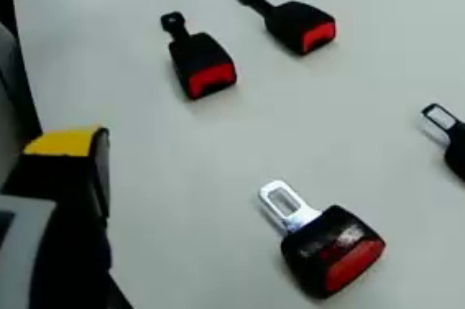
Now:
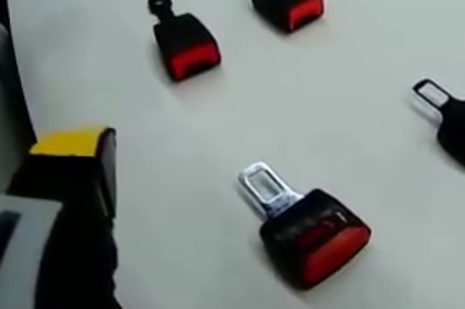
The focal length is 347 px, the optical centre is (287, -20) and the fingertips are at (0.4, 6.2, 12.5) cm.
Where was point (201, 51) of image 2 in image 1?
[217, 71]
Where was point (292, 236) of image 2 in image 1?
[313, 250]
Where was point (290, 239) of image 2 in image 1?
[311, 252]
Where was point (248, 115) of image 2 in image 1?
[265, 135]
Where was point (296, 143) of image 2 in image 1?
[312, 162]
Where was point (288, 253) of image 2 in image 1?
[308, 266]
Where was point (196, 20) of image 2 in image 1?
[212, 40]
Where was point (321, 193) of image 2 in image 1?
[338, 208]
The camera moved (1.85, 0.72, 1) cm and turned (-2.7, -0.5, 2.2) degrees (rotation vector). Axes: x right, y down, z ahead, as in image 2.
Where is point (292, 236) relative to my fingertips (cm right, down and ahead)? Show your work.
In image 1: (313, 250)
Lens distortion: too large to triangulate
Depth by eye ≈ 14.3 cm
Right of the camera ≈ 0.2 cm
Down from the camera ≈ 13.2 cm
From the fingertips = (right, down, depth) - fingertips = (0.2, 13.2, 14.3) - (0.4, 6.2, 12.5) = (-0.2, 7.0, 1.8) cm
Would closing now pinch that exact spot? no
